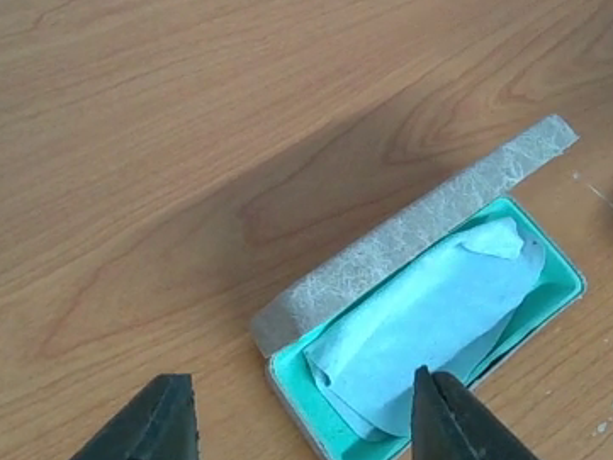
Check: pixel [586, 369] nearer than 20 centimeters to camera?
No.
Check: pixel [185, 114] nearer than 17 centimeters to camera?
No.
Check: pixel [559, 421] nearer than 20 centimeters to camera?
No.
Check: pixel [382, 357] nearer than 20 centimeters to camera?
No.
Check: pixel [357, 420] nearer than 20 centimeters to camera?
No.
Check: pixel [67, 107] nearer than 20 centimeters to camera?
No.
